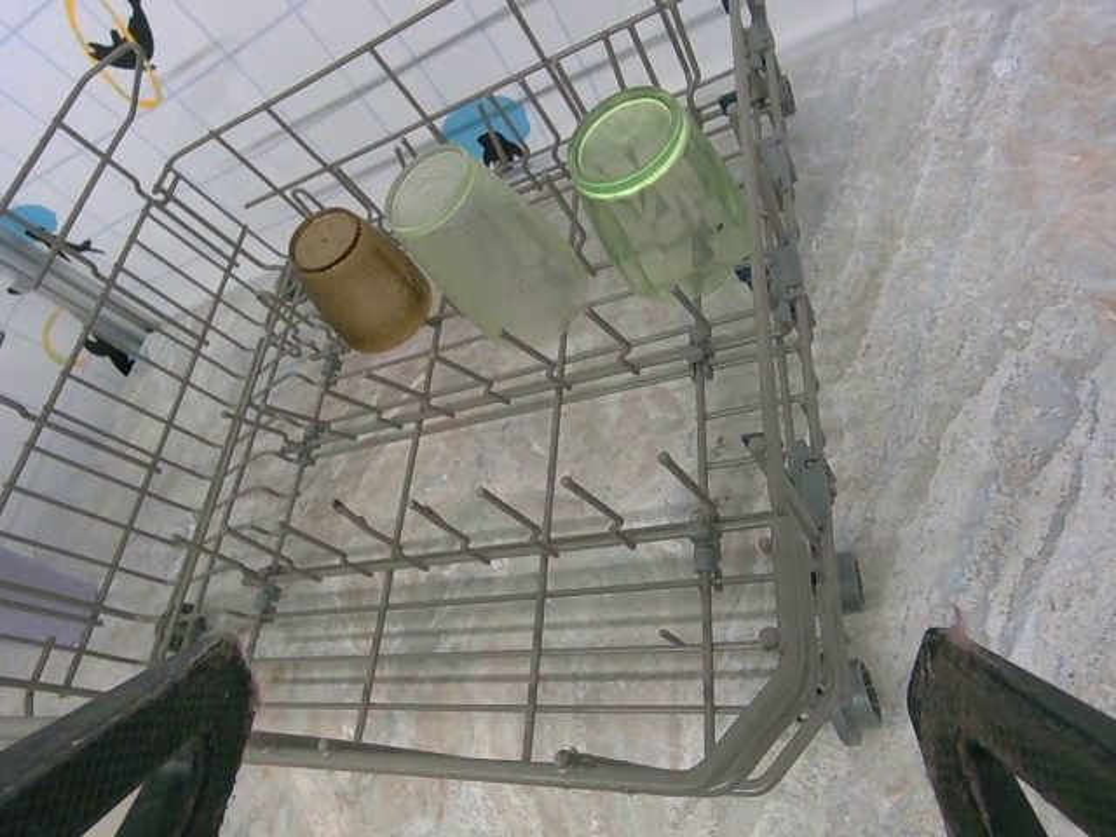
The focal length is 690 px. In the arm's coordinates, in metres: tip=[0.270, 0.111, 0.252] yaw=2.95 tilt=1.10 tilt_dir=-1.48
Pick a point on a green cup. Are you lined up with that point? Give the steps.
Green cup: pixel (654, 175)
Where the gripper would land if it went straight down: (761, 747)
Gap right in the image ≈ -0.019 m
Gap up in the image ≈ 0.248 m
Image right, in the arm's axes = (cos(yaw), sin(yaw)) = (cos(2.95), sin(2.95)) = (-0.982, 0.190)
Image up, in the arm's axes = (-sin(yaw), cos(yaw)) = (-0.190, -0.982)
Move = gap right · image right + gap up · image up = -0.019 · (-0.982, 0.190) + 0.248 · (-0.190, -0.982) = (-0.028, -0.247) m
Goal = tip + move = (0.270, 0.111) + (-0.028, -0.247) = (0.242, -0.136) m
Distance to move = √((-0.028)² + (-0.247)²) = 0.249 m
Lined up (within 0.02 m)? 0.249 ≥ 0.02, so no
